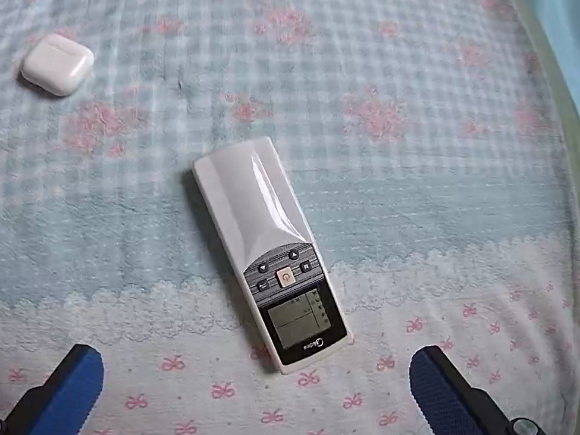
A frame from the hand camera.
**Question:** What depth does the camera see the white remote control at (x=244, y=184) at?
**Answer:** It's 23.1 centimeters away.

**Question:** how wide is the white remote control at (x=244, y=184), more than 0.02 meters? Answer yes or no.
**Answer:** yes

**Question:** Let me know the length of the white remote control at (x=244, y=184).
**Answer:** Looks like 15.1 centimeters.

